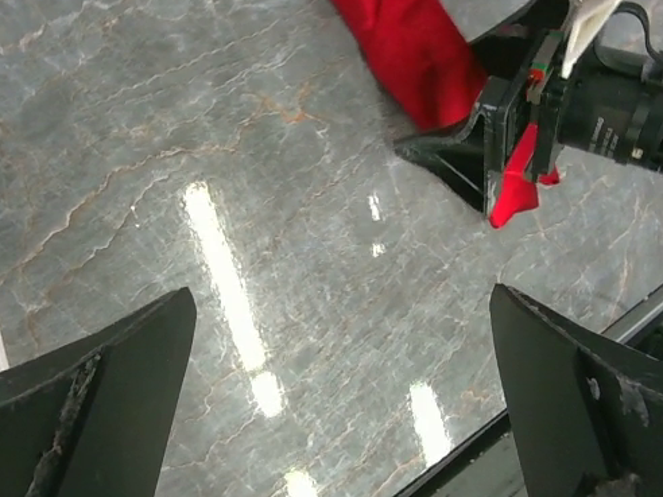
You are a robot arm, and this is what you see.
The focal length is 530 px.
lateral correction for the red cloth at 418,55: right
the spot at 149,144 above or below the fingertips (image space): above
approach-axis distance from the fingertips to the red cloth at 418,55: 24 cm
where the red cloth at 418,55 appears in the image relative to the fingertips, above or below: above
